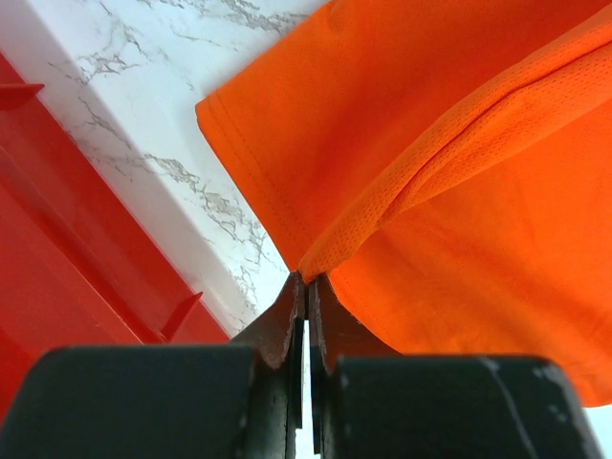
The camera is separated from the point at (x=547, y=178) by 19.5 centimetres.
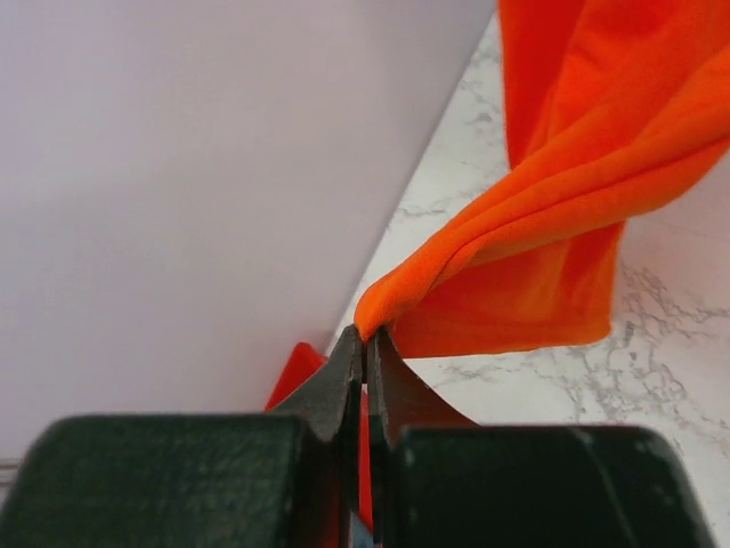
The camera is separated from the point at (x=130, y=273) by 56.2 centimetres.
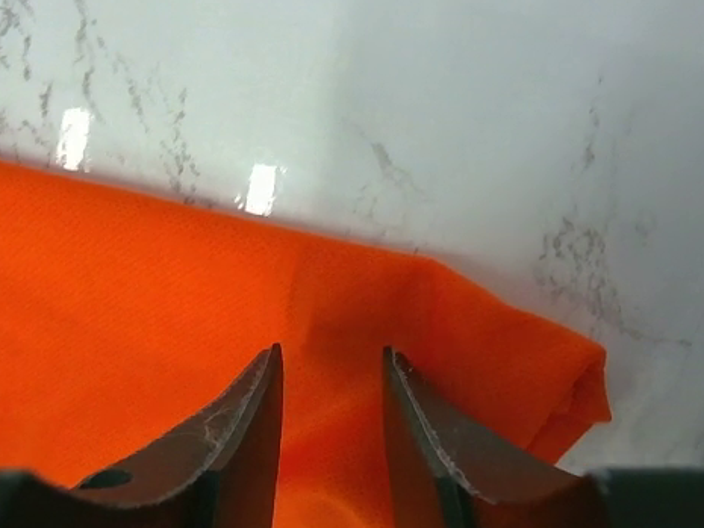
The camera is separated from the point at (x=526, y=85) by 14.1 centimetres.
